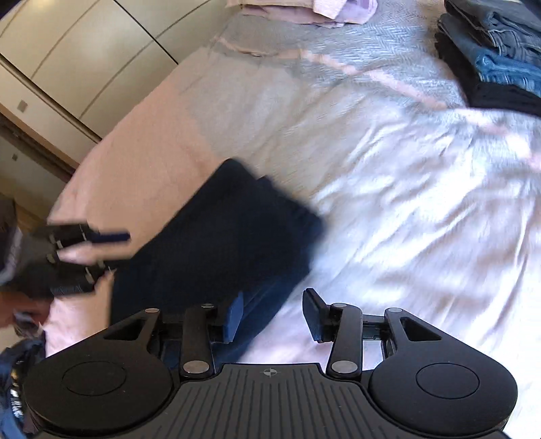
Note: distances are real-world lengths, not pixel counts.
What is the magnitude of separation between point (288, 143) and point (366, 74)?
0.480 ft

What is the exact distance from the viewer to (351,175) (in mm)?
207

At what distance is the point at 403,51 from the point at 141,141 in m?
0.614

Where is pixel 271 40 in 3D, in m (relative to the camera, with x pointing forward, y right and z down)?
(0.458, 0.016, -0.440)

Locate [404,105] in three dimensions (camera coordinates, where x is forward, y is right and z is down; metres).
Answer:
(0.206, 0.146, -0.129)

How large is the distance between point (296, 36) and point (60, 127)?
6.420 feet

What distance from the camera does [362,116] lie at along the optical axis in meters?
0.229

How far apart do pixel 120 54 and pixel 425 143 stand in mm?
1953

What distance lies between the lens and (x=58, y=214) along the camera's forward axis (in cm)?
79.6

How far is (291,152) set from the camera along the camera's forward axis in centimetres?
25.9

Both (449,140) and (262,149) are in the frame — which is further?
(262,149)

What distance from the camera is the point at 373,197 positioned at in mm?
189

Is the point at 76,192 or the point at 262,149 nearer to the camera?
the point at 262,149

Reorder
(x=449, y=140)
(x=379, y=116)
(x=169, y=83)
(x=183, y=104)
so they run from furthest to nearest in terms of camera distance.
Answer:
(x=169, y=83), (x=183, y=104), (x=379, y=116), (x=449, y=140)

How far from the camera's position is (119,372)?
48mm

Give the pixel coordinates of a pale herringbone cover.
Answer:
(405, 202)

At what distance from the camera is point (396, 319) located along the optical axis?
0.075 metres

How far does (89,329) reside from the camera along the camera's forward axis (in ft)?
1.159
